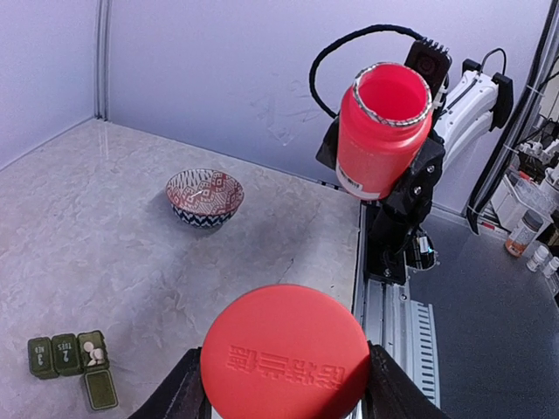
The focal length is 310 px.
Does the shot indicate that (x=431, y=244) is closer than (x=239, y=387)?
No

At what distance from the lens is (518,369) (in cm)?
33.3

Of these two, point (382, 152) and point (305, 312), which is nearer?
point (305, 312)

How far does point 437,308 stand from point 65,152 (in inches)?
30.21

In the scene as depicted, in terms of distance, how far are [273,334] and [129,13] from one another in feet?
2.721

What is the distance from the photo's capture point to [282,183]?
0.616 meters

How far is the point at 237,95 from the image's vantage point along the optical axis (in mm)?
670

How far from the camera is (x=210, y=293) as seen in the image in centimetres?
37.0

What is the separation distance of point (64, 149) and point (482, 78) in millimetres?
824

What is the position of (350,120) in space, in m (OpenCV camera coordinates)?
(0.036, -0.047, 0.153)

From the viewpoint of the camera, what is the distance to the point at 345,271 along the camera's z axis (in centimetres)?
45.1

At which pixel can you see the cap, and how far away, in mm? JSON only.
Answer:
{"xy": [285, 344], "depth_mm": 81}

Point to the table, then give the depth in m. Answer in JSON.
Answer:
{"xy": [131, 271], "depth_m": 0.366}

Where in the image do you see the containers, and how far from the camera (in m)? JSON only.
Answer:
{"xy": [65, 356], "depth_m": 0.229}

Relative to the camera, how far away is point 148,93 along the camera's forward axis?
2.343 feet

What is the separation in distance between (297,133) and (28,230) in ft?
1.877

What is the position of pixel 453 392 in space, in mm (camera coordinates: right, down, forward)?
(220, 232, 302)

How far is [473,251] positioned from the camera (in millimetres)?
561

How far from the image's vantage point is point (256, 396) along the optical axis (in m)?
0.076

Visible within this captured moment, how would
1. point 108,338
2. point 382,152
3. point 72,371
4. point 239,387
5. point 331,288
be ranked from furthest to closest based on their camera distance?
point 331,288 > point 108,338 > point 72,371 > point 382,152 > point 239,387

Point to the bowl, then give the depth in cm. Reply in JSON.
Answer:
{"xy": [204, 194], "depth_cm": 49.8}
